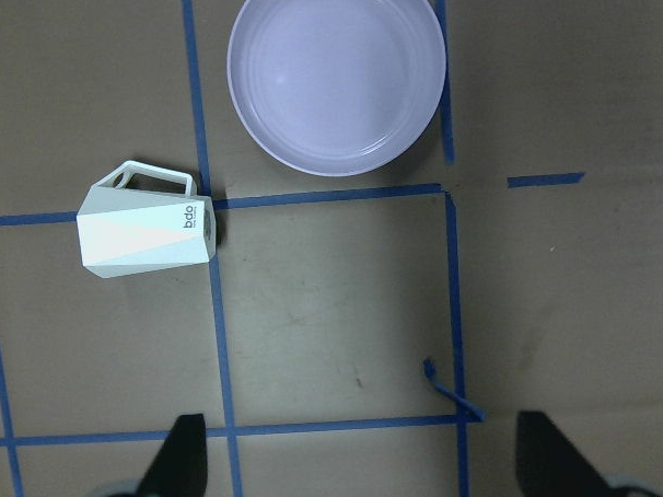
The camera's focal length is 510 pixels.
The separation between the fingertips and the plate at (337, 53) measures 15.4 in.
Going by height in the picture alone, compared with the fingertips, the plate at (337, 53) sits higher.
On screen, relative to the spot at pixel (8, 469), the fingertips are higher.
